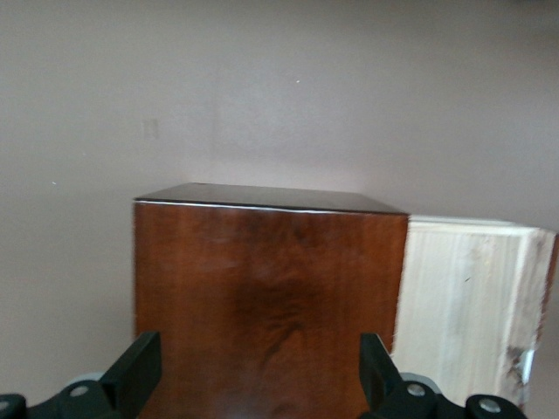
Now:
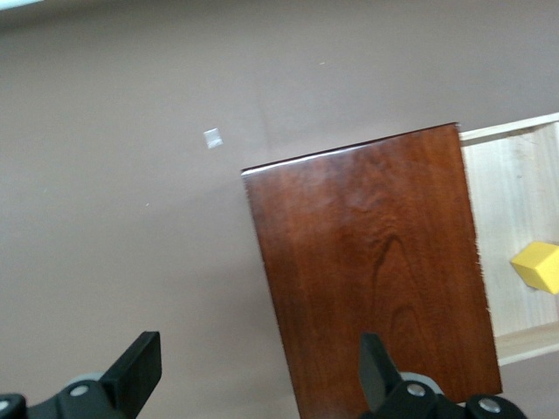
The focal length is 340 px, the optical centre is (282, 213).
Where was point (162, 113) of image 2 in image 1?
[97, 83]
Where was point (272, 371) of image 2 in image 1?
hidden
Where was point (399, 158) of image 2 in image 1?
[329, 238]
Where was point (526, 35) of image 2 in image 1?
[525, 120]
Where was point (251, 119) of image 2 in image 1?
[199, 120]
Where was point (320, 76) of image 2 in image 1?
[292, 95]
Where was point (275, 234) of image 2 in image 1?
[156, 286]
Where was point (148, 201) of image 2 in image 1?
[57, 179]
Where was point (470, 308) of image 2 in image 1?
out of view
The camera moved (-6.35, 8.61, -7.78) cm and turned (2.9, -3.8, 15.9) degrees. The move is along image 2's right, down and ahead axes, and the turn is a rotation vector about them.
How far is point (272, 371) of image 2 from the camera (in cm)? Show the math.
Match in image 1: hidden, so can't triangulate
Depth: about 63.3 cm
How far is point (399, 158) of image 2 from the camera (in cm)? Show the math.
Match in image 1: (329, 238)
Lens distortion: small
With the camera's turn undone = (329, 238) rotated by (-2.9, 3.8, -15.9) degrees = (360, 238)
Shift in y = 238 - 158 = 80 px
Pixels from centre = 238 - 213 = 25 px
Depth = (focal length * move down - pixels from centre * move ahead) / shift = (340 * 8.61 - 25 * (-7.78)) / 80 = (2927.4 - (-194.5)) / 80 = 3121.9 / 80 = 39.0 cm
